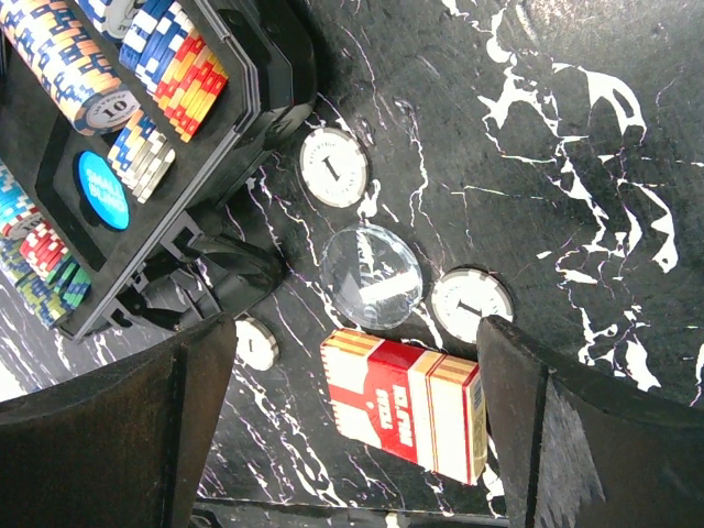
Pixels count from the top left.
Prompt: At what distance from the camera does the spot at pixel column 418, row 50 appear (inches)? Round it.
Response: It's about 8 inches away.

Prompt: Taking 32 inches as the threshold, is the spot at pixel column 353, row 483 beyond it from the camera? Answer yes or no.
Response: No

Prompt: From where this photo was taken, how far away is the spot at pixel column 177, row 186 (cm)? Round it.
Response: Around 23 centimetres.

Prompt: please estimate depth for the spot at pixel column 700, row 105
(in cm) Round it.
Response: That's 15 centimetres.

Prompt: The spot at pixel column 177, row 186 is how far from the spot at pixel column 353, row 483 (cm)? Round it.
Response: roughly 25 centimetres

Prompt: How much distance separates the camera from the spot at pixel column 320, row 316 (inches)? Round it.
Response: Approximately 12 inches.

